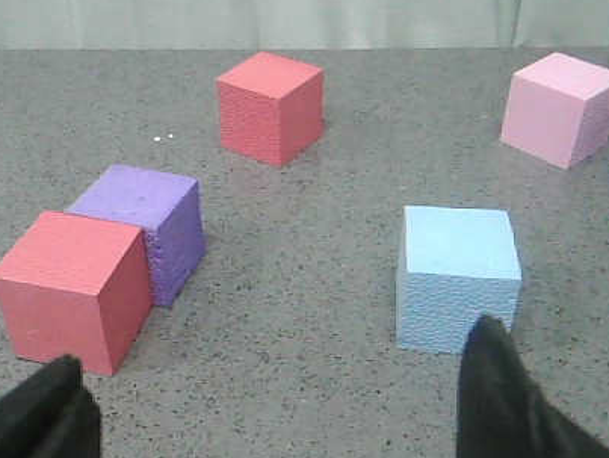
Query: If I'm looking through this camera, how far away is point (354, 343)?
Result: 0.428 meters
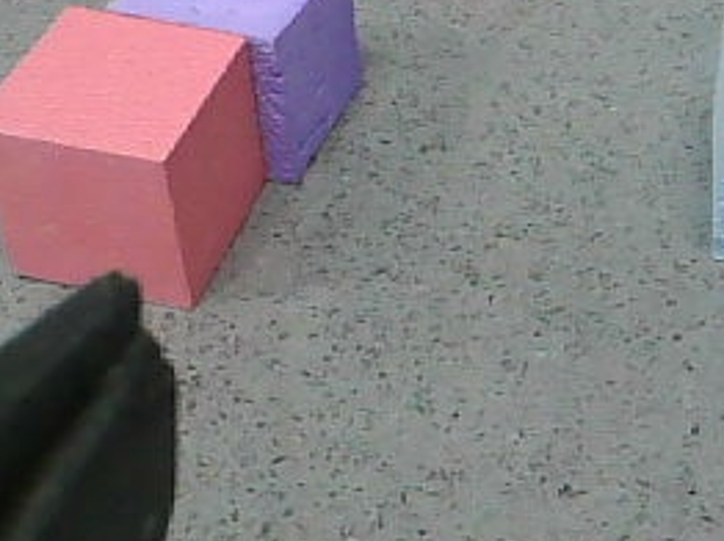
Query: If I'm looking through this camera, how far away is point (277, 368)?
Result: 0.408 meters
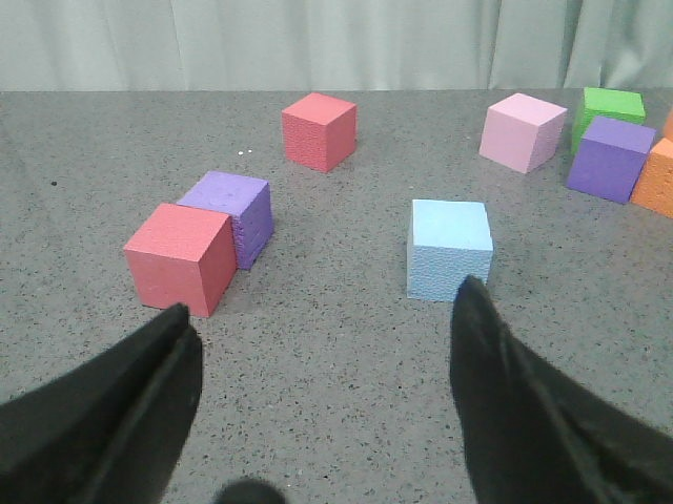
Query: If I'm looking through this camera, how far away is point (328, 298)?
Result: 0.427 meters
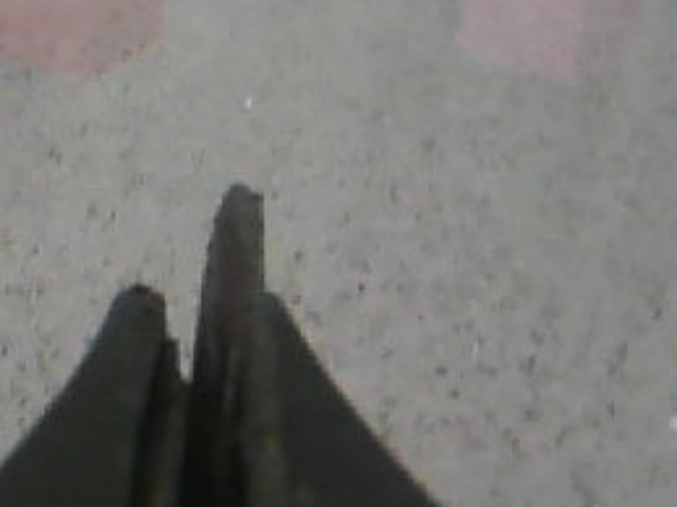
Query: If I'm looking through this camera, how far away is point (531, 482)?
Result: 0.260 meters
